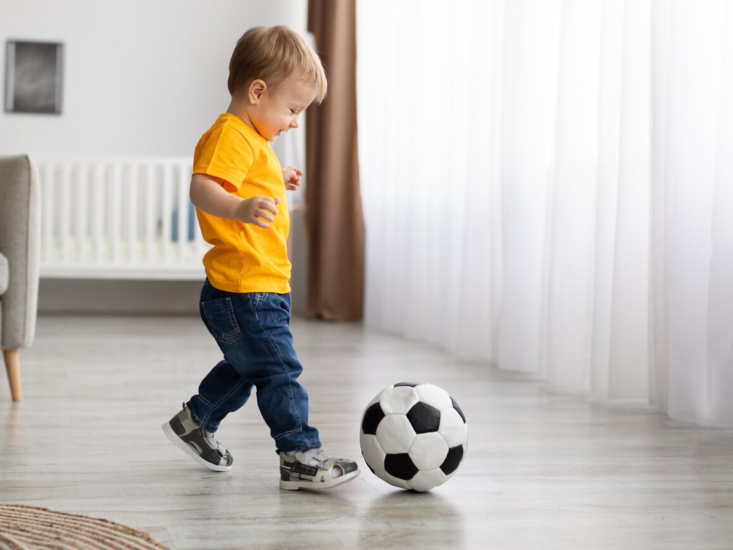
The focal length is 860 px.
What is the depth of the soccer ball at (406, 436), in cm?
134.0
